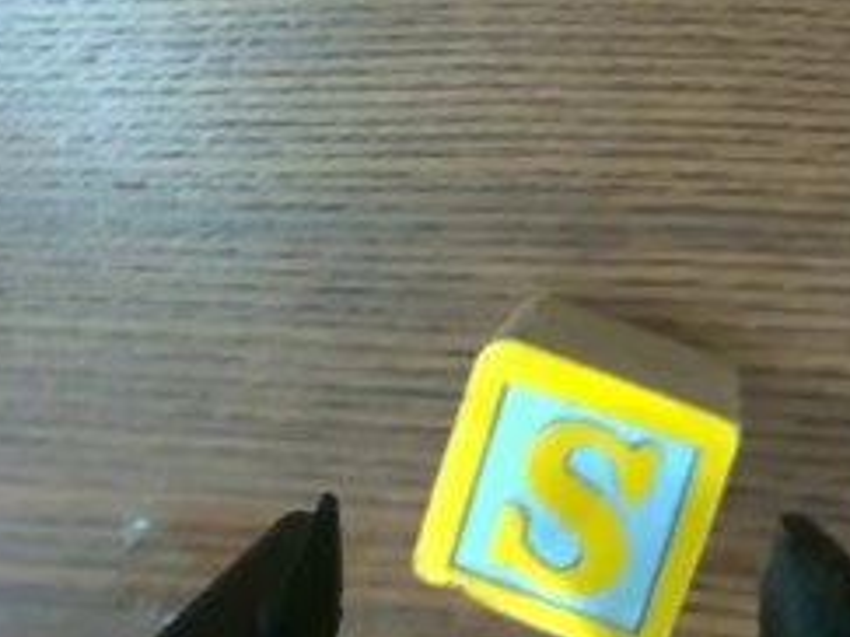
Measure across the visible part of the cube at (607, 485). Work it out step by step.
Real size ≈ 3.1 cm
Endpoints: (457, 430), (713, 525)
Size in the image = √((713 - 457)² + (525 - 430)²) = 273 px
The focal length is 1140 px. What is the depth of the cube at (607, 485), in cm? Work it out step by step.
Distance from the camera = focal length × real size / size in the image = 1140 × 3.1 / 273 = 12.9 cm
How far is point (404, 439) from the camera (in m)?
0.16
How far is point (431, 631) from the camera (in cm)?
16.2
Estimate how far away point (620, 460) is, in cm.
12.7
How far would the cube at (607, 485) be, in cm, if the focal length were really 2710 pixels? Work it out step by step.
Distance from the camera = focal length × real size / size in the image = 2710 × 3.1 / 273 = 30.8 cm
